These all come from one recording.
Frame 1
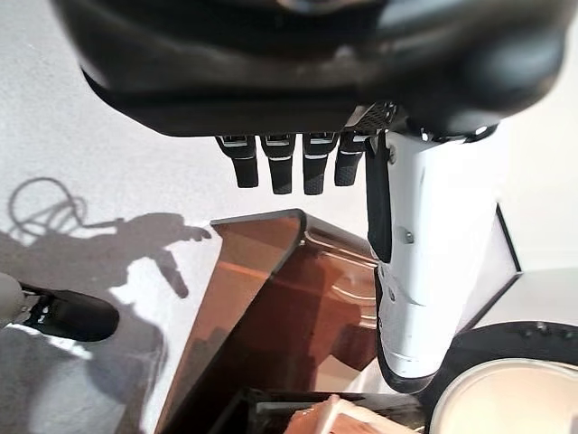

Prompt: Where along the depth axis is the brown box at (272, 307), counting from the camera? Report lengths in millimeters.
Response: 329 millimeters

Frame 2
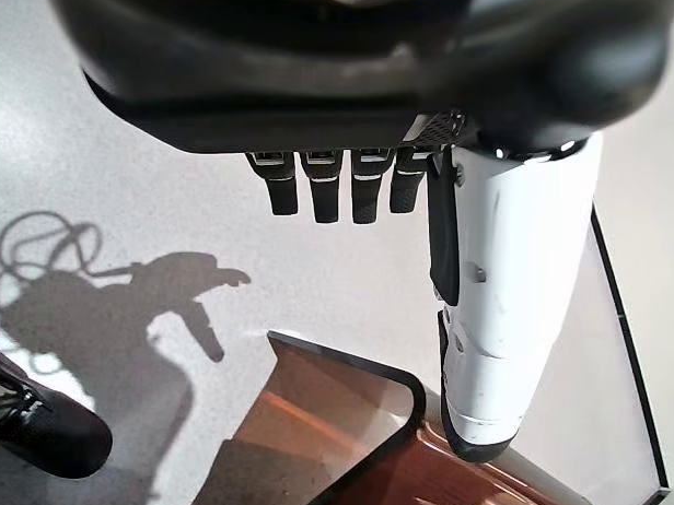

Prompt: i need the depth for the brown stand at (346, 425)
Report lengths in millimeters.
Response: 610 millimeters

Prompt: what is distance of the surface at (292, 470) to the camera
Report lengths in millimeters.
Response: 539 millimeters

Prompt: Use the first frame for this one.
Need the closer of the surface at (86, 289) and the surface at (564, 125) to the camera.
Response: the surface at (86, 289)

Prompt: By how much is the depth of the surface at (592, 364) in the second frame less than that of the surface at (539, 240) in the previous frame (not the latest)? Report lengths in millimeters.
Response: 253 millimeters

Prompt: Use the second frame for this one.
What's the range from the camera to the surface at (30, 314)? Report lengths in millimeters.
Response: 402 millimeters

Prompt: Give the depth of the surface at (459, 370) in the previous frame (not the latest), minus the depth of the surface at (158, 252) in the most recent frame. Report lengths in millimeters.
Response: -79 millimeters

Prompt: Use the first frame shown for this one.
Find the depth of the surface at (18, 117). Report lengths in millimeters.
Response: 454 millimeters

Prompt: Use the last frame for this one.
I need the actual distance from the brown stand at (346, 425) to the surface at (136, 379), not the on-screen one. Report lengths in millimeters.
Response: 339 millimeters

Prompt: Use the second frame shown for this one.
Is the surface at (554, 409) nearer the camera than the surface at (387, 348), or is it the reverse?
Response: the surface at (387, 348)

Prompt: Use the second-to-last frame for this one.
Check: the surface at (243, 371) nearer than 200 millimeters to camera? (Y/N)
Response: N

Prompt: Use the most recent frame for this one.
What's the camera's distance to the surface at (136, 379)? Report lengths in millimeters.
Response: 449 millimeters

